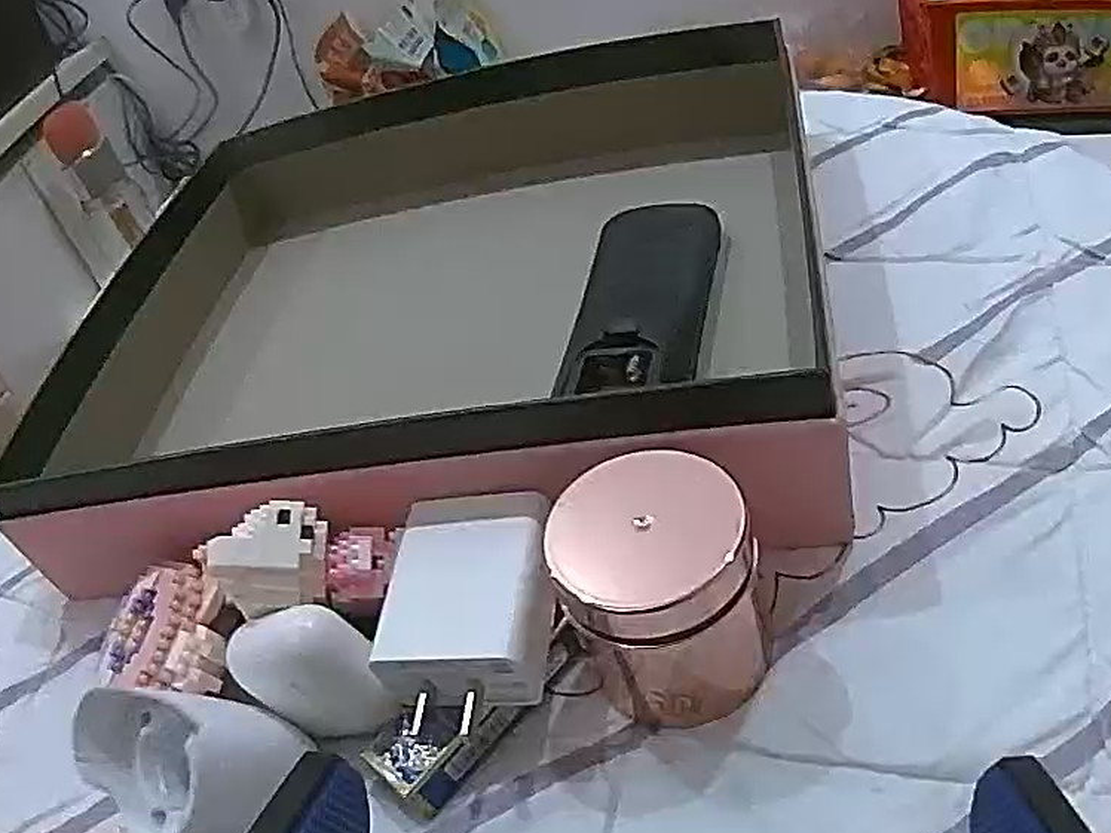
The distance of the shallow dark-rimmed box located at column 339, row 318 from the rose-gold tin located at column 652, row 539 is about 8.5 inches.
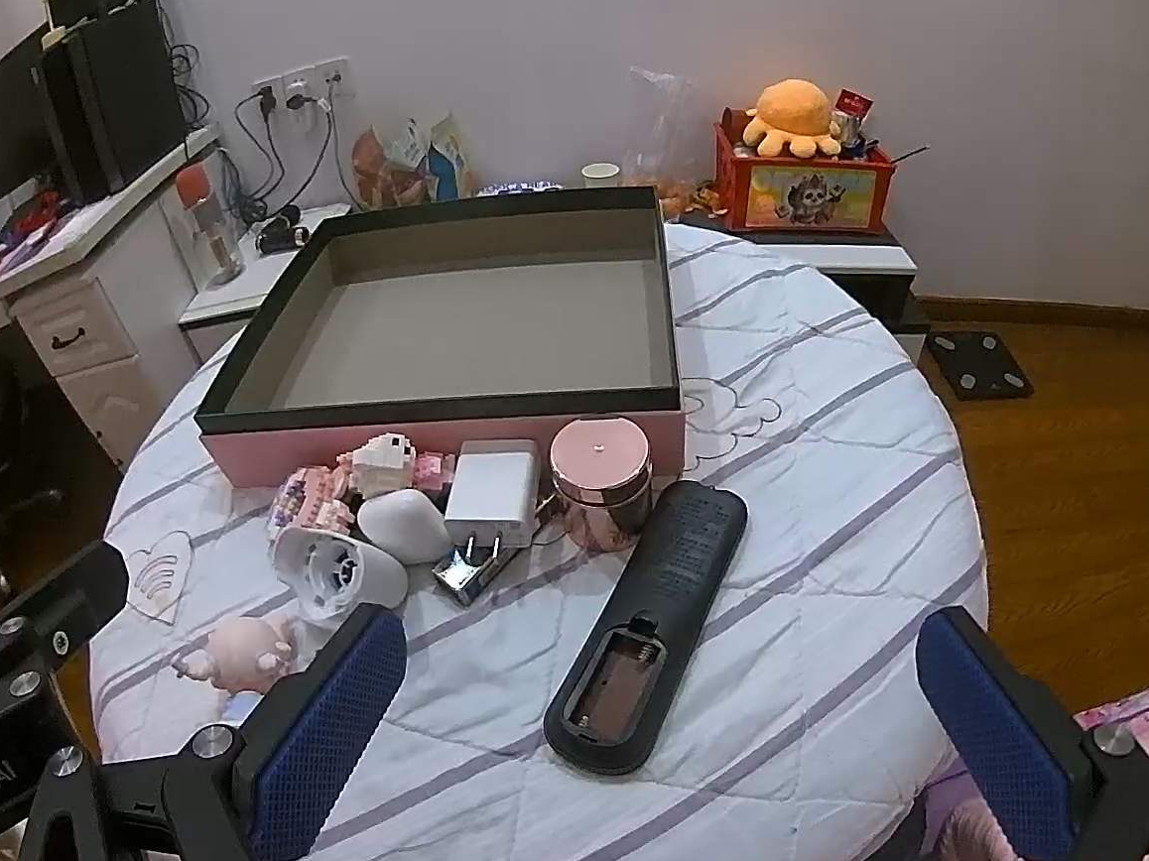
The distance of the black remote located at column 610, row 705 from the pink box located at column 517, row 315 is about 10.6 inches.
